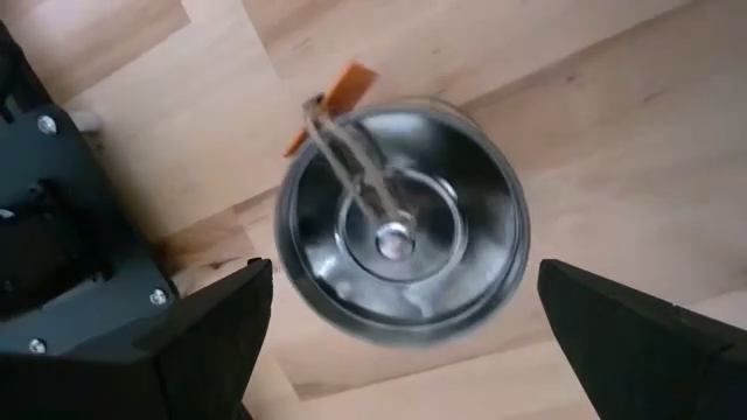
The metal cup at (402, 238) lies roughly 1.3 centimeters from the fingertips.
